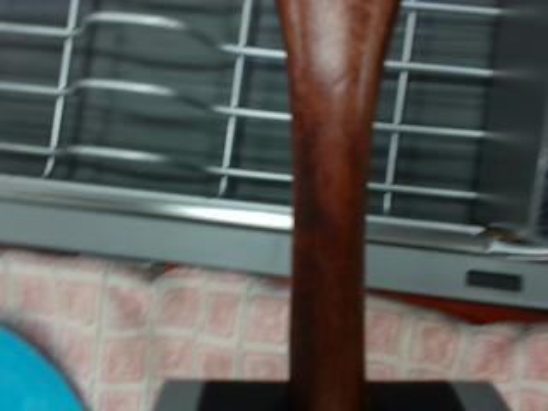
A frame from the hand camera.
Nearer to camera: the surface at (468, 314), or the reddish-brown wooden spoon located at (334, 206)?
The reddish-brown wooden spoon located at (334, 206)

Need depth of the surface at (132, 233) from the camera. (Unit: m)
~0.201 meters

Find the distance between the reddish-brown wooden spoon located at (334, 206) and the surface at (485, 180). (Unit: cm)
~18.3 centimeters

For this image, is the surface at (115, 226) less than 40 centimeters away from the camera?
Yep

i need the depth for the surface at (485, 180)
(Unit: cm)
~24.1 centimeters

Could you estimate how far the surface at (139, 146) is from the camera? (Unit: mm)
~293 millimeters

